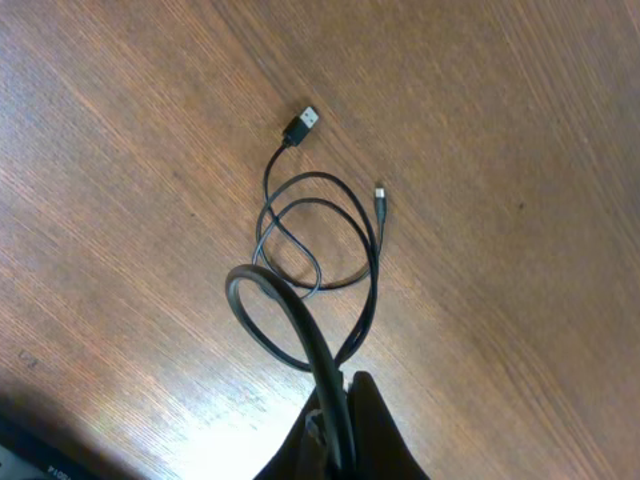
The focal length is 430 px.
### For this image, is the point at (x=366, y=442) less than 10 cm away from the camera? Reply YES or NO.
YES.

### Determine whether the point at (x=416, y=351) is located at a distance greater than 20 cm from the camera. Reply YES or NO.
YES.

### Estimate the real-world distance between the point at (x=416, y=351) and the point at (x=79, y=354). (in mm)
Roughly 282 mm.

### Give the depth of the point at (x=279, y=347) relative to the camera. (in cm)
Depth: 37.6 cm.

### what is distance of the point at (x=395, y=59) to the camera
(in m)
Approximately 0.325 m.

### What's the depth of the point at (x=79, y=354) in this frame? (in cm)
Around 35.7 cm.

